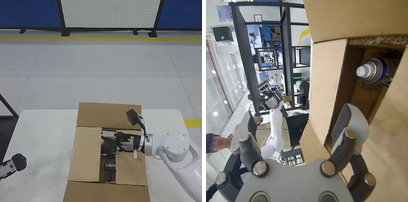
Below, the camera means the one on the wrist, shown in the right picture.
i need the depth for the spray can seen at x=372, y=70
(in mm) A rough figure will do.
149 millimeters
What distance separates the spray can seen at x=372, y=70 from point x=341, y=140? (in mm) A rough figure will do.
133 millimeters
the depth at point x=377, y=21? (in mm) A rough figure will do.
79 millimeters
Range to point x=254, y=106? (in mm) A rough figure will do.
713 millimeters
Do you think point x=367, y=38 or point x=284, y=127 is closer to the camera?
Point x=367, y=38
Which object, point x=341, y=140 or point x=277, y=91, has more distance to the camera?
Point x=277, y=91
